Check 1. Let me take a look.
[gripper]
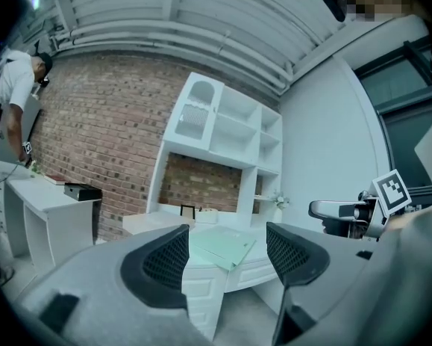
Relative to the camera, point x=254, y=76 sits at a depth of 1166 millimeters.
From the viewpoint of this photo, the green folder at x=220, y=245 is 433 millimeters away.
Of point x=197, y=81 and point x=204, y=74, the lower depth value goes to point x=197, y=81.
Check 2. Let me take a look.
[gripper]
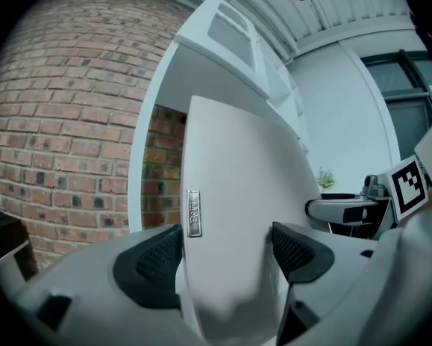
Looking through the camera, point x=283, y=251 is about 65 millimeters away.
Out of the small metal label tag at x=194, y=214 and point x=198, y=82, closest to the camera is the small metal label tag at x=194, y=214.
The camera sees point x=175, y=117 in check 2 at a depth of 443 millimeters.
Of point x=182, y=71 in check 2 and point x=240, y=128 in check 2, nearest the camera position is point x=240, y=128 in check 2.
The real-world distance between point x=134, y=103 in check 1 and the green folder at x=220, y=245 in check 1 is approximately 1363 millimeters.
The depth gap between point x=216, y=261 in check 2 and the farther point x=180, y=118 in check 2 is 387 millimeters.
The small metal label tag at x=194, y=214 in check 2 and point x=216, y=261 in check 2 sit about 36 millimeters from each other.
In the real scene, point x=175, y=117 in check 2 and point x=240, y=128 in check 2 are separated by 433 millimeters, point to point.
